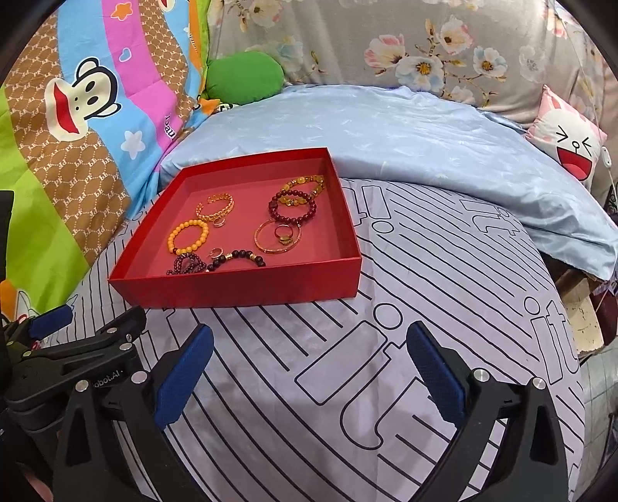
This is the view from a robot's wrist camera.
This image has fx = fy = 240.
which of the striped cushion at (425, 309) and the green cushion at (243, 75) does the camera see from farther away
the green cushion
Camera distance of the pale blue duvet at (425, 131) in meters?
0.440 meters
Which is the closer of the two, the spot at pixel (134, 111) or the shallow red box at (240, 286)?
the shallow red box at (240, 286)
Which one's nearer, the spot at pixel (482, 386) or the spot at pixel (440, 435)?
the spot at pixel (482, 386)
